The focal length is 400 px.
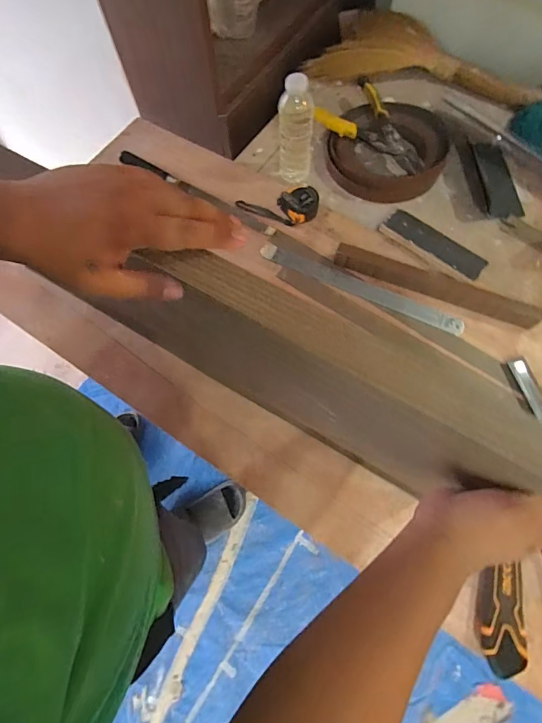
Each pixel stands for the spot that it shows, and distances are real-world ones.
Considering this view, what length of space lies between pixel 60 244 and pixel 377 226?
54.6 cm

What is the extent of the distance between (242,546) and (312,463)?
0.792 meters

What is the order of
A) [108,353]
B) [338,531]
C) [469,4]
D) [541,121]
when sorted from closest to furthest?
[338,531]
[108,353]
[541,121]
[469,4]

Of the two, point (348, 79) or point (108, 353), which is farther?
point (348, 79)

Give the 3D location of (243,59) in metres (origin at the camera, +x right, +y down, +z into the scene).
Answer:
(-0.059, -0.649, 0.786)

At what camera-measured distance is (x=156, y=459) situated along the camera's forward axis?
4.170 ft

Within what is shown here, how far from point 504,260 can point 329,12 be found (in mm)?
718

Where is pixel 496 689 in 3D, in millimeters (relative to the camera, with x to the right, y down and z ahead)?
(585, 837, 1140)

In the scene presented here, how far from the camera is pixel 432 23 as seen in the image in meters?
0.869

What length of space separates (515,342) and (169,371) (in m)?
0.520

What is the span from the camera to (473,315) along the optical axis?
614 millimetres

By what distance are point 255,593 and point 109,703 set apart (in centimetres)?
95.8

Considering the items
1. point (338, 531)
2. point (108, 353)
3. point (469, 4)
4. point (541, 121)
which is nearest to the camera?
point (338, 531)

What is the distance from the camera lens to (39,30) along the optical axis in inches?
38.05

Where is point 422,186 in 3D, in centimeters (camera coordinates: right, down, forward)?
(26.9, -31.5, 67.8)

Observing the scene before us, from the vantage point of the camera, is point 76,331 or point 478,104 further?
point 478,104

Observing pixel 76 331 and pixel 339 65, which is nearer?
pixel 76 331

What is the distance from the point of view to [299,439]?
1.859 feet

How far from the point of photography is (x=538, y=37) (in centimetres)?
75.7

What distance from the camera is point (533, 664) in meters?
0.485

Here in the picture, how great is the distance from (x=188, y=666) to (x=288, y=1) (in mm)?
1674

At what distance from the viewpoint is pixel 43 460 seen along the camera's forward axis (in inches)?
10.59

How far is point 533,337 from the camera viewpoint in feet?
1.977
